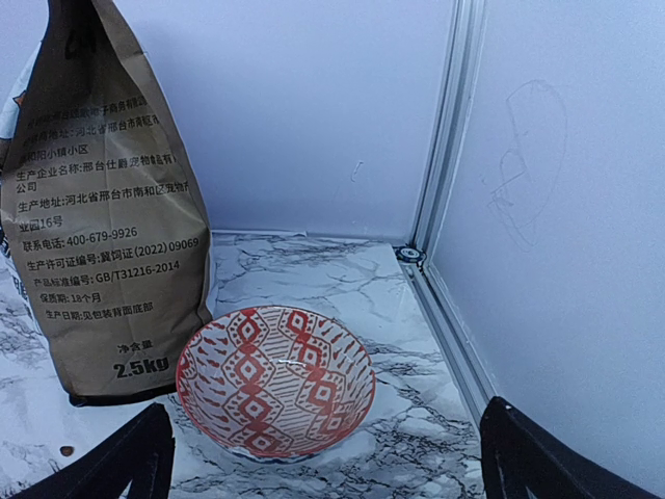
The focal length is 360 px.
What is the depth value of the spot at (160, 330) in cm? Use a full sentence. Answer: Looking through the camera, the spot at (160, 330) is about 20 cm away.
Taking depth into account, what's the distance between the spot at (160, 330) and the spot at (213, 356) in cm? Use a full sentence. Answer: The vector from the spot at (160, 330) to the spot at (213, 356) has a length of 5 cm.
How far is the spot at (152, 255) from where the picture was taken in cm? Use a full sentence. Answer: The estimated depth of the spot at (152, 255) from the camera is 18 cm.
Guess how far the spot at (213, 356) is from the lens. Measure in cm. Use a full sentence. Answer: The spot at (213, 356) lies at roughly 23 cm from the camera.
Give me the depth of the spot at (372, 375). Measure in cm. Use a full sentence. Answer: Measured from the camera, the spot at (372, 375) is 21 cm away.
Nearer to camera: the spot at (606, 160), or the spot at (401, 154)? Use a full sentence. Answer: Of the spot at (606, 160) and the spot at (401, 154), the shallower in depth is the spot at (606, 160).
